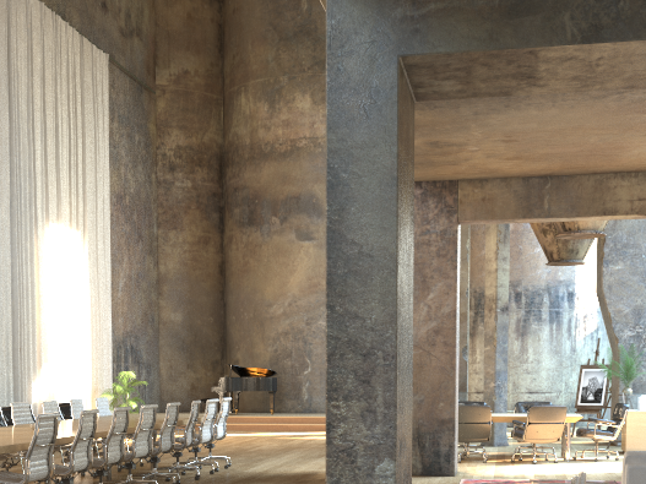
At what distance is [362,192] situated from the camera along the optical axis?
6830 millimetres

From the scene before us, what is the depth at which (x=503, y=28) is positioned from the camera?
6800 mm

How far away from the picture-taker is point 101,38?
26048mm

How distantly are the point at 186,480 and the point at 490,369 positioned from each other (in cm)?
833

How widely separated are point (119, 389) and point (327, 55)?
17.7m

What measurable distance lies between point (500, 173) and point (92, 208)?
41.7 feet

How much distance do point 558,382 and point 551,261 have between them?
5.01 metres

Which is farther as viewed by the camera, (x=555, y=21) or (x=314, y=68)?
(x=314, y=68)

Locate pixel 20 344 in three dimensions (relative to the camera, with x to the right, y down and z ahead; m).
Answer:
(-5.75, 1.91, 20.29)

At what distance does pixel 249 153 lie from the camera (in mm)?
29443

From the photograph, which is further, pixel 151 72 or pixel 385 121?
pixel 151 72

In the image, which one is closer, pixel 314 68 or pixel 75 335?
pixel 75 335

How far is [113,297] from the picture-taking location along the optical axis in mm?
25847

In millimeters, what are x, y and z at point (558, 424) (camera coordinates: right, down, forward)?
(3525, 2703, 16086)

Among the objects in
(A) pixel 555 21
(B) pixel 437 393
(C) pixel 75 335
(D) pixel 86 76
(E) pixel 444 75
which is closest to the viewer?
(A) pixel 555 21

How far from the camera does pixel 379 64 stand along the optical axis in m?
6.90

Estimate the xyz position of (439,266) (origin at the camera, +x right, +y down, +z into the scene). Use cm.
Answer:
(152, 33, 1439)

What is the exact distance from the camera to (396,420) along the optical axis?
21.8 feet

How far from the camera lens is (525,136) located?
39.3 ft

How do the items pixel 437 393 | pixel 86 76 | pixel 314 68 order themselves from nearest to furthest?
pixel 437 393
pixel 86 76
pixel 314 68

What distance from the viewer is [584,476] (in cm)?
1042

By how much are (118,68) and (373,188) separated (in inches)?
837

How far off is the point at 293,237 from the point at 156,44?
6.38 meters
